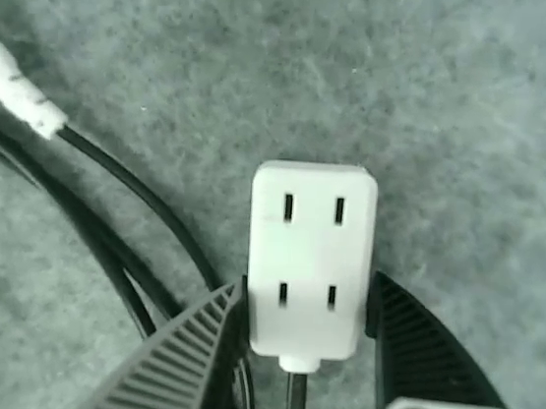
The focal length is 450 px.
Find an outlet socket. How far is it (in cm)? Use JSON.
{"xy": [311, 264], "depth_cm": 10.7}
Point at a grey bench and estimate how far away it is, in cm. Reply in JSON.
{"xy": [477, 96], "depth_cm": 11.5}
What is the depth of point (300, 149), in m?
0.120
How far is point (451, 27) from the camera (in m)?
0.113
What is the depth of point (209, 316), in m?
0.103
